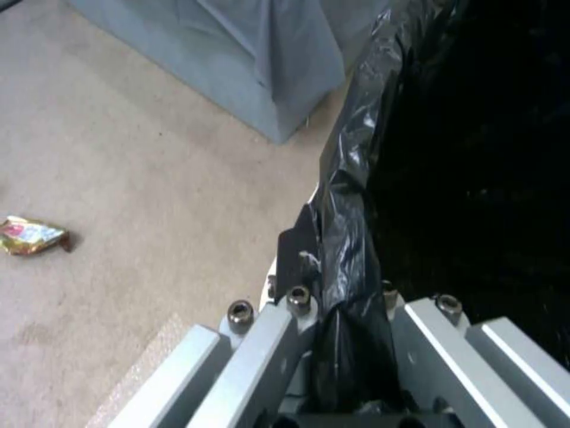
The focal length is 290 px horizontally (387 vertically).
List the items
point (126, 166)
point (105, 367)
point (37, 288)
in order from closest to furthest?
point (105, 367)
point (37, 288)
point (126, 166)

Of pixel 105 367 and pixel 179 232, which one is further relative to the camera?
pixel 179 232

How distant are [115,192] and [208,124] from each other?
239 millimetres

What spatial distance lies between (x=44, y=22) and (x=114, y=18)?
0.454m

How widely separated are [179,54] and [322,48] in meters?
0.437

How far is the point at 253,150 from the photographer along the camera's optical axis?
0.653 metres

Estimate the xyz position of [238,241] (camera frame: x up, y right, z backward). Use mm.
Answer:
(-34, -87, -547)

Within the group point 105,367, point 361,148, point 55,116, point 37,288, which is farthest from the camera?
point 55,116

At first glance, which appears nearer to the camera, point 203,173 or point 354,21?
point 354,21

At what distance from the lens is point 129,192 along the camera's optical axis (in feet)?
2.100

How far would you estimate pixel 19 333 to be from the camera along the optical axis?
1.670 ft

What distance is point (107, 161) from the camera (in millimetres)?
696

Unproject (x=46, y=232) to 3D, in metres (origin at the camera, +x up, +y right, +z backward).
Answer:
(-0.023, -0.488, -0.588)

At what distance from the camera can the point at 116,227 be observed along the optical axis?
597 mm

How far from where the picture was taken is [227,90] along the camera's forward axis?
664 millimetres

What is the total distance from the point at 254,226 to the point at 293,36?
0.847ft

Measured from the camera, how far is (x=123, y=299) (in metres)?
0.518

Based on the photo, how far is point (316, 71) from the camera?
486 mm

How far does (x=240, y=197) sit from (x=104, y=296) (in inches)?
11.21

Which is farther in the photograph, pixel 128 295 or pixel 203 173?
pixel 203 173

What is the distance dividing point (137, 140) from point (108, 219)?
18.1 centimetres

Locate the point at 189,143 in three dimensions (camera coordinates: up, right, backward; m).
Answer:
(0.132, -0.225, -0.689)

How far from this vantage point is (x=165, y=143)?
700 millimetres
